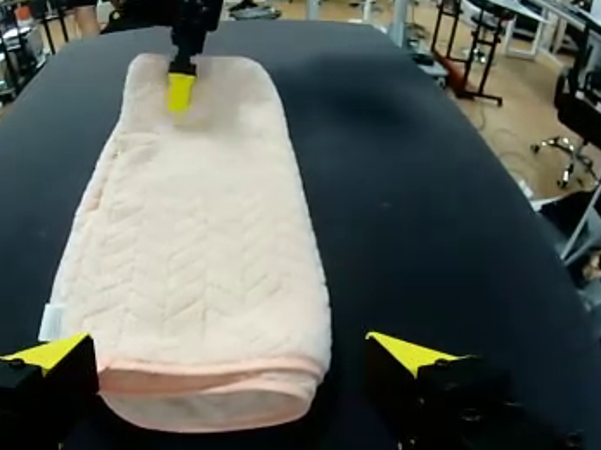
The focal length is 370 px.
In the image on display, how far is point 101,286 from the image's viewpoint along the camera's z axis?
19.4 centimetres

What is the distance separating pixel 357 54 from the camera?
57.0 cm

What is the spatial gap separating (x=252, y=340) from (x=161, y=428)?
8.2 centimetres

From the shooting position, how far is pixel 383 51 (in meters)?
0.60

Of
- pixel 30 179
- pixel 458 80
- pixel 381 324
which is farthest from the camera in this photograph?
pixel 458 80

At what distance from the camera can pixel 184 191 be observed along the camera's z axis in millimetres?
257

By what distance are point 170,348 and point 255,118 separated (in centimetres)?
22.6

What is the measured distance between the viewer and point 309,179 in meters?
0.35

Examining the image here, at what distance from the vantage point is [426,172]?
374 millimetres

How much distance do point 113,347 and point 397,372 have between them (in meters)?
0.14

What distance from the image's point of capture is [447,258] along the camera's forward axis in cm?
29.9

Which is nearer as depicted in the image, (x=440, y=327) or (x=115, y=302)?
(x=115, y=302)

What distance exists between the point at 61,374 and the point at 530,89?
330.1cm

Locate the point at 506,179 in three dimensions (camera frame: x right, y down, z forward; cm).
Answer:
(25.0, -4.8, 38.7)

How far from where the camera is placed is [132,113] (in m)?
0.31

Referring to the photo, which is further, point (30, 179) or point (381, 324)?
point (30, 179)

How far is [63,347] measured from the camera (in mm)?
83

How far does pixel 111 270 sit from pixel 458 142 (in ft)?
1.32

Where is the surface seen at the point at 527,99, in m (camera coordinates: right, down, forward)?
(1.783, -0.882, 2.295)

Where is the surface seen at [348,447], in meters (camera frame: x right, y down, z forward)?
(0.036, 0.135, 0.194)

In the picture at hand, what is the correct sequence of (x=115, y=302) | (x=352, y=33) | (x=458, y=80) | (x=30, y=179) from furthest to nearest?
(x=458, y=80)
(x=352, y=33)
(x=30, y=179)
(x=115, y=302)

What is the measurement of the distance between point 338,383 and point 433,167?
0.26 m
